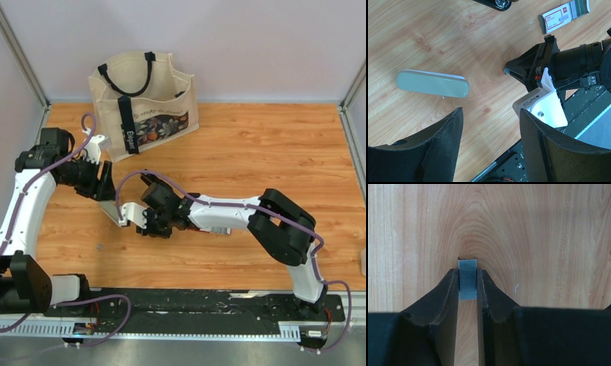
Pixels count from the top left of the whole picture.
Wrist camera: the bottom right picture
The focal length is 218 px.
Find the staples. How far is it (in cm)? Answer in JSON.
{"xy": [467, 272], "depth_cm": 14.8}
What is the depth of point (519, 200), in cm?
14.4
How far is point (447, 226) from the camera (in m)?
0.145
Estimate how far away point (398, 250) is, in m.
0.146
